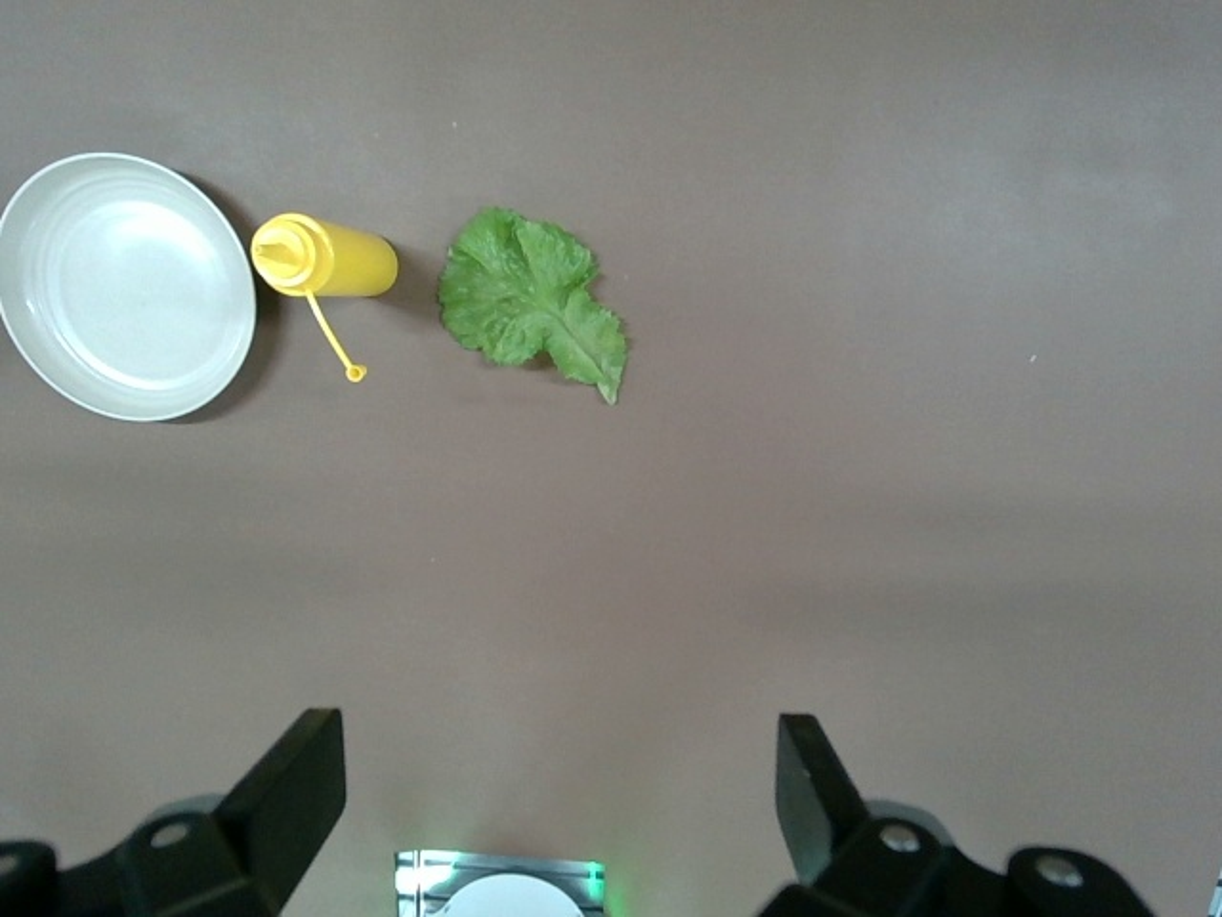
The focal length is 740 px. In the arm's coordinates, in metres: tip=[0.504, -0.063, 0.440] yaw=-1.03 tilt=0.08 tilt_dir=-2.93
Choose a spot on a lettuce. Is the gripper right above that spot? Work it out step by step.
Lettuce: at (516, 297)
Spot straight below the gripper: (611, 428)
Gap right in the picture ≈ -0.071 m
Gap up in the picture ≈ 0.105 m
Picture right, in the arm's axes = (cos(yaw), sin(yaw)) = (cos(-1.03), sin(-1.03)) = (0.515, -0.857)
Picture up, in the arm's axes = (-sin(yaw), cos(yaw)) = (0.857, 0.515)
Move = gap right × picture right + gap up × picture up = -0.071 × (0.515, -0.857) + 0.105 × (0.857, 0.515) = (0.053, 0.115) m
Goal = tip + move = (0.504, -0.063) + (0.053, 0.115) = (0.557, 0.052) m
Length of the move = √(0.053² + 0.115²) = 0.127 m
Lined up (within 0.02 m)? 0.127 ≥ 0.02, so no
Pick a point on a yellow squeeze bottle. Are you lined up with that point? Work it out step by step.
Yellow squeeze bottle: at (308, 256)
Spot straight below the gripper: (611, 428)
Gap right in the picture ≈ -0.172 m
Gap up in the picture ≈ 0.125 m
Picture right, in the arm's axes = (cos(yaw), sin(yaw)) = (cos(-1.03), sin(-1.03)) = (0.515, -0.857)
Picture up, in the arm's axes = (-sin(yaw), cos(yaw)) = (0.857, 0.515)
Move = gap right × picture right + gap up × picture up = -0.172 × (0.515, -0.857) + 0.125 × (0.857, 0.515) = (0.019, 0.212) m
Goal = tip + move = (0.504, -0.063) + (0.019, 0.212) = (0.523, 0.149) m
Length of the move = √(0.019² + 0.212²) = 0.213 m
Lined up (within 0.02 m)? 0.213 ≥ 0.02, so no
